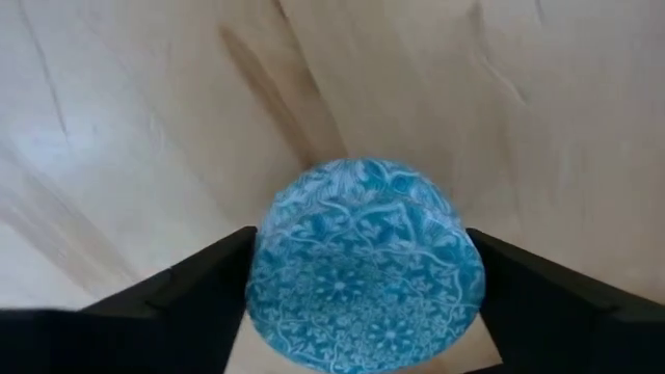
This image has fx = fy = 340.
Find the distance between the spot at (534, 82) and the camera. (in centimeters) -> Close to 9.1 cm.
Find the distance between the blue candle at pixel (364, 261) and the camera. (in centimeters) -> Close to 7.7 cm.
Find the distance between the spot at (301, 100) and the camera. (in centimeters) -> Close to 9.4 cm.
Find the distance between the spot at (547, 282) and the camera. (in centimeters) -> Close to 7.0 cm.
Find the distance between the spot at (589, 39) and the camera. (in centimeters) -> Close to 8.6 cm.
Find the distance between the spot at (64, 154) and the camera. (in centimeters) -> Close to 10.2 cm.
